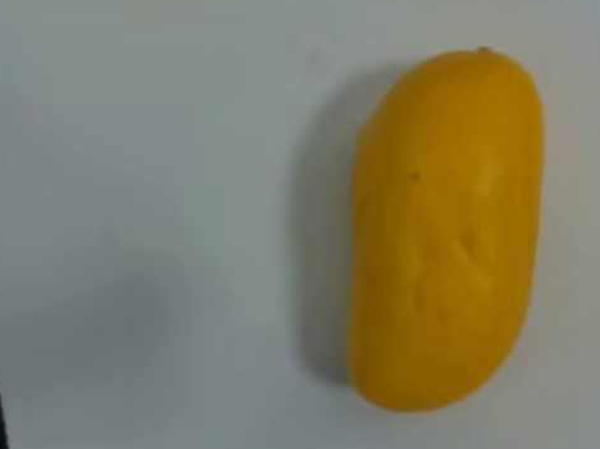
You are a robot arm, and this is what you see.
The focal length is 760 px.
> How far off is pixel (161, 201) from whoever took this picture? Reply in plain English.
Somewhere near 0.27 m.
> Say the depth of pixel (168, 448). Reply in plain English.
The depth is 0.29 m.
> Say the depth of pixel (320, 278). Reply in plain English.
Depth: 0.27 m.
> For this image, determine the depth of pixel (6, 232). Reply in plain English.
Estimated at 0.28 m.
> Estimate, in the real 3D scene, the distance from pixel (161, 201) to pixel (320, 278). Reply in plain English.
My estimate is 0.06 m.
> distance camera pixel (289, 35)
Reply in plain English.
I'd estimate 0.26 m.
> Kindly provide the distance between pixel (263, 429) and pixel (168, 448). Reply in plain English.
My estimate is 0.04 m.
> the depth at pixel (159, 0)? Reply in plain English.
That's 0.26 m.
